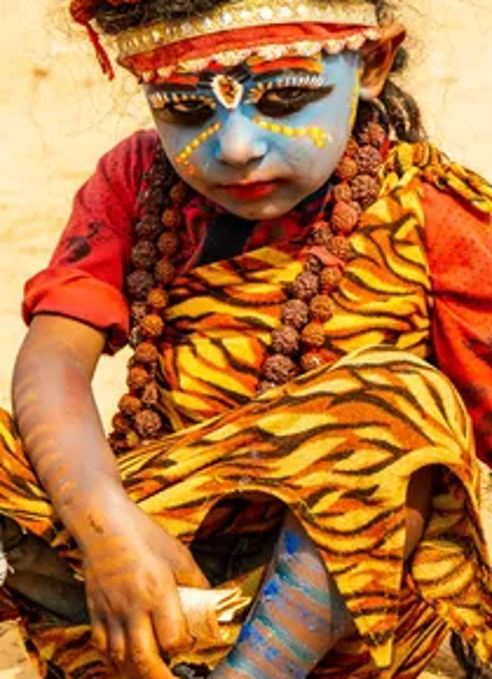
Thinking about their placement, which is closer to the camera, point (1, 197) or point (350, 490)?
point (350, 490)

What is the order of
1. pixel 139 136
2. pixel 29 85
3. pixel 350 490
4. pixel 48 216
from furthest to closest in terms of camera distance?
pixel 29 85 → pixel 48 216 → pixel 139 136 → pixel 350 490

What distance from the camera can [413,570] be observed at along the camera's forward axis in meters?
2.71

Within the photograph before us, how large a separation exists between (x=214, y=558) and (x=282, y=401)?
1.11 feet

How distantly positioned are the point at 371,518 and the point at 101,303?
0.62m

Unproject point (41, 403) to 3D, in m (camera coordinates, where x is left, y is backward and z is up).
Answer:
(0.31, -2.78, -0.10)

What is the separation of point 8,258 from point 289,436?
12.6 feet

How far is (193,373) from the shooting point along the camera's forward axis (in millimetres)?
2930

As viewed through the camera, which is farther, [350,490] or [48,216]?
[48,216]

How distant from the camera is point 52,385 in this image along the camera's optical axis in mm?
2805

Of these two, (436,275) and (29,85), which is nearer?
(436,275)

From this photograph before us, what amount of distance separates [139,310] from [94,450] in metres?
0.33

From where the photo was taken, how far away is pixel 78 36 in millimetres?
3234

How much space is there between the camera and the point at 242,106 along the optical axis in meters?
2.75

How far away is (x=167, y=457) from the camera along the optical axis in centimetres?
274

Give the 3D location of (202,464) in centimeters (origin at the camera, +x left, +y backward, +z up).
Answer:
(6, -269, -18)

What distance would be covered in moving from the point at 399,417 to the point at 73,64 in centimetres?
724

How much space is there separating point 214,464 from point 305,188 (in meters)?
0.46

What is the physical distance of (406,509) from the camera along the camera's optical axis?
8.68ft

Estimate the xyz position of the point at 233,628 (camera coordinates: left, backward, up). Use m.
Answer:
(0.02, -2.70, -0.42)

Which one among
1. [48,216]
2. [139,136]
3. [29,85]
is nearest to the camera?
[139,136]

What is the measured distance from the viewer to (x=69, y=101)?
907 cm

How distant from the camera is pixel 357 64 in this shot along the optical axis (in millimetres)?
2899
